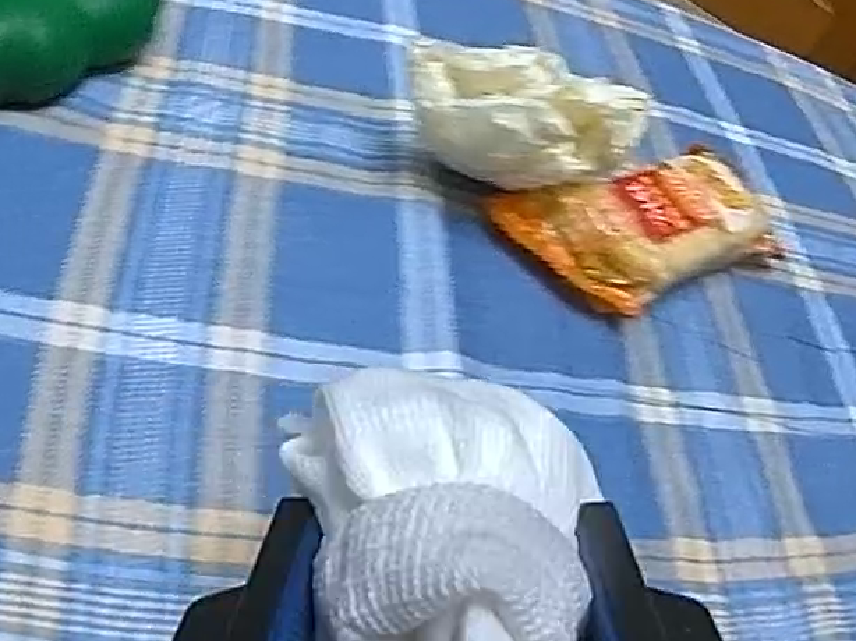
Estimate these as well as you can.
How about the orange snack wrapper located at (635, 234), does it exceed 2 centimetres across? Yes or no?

Yes.

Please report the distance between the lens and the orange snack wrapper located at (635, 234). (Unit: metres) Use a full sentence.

Relative to the camera, the orange snack wrapper located at (635, 234) sits at a depth of 0.246 metres.

